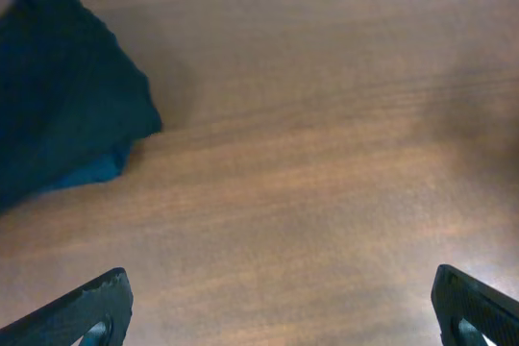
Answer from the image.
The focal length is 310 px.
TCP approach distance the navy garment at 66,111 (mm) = 253
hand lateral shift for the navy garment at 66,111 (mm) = left 231
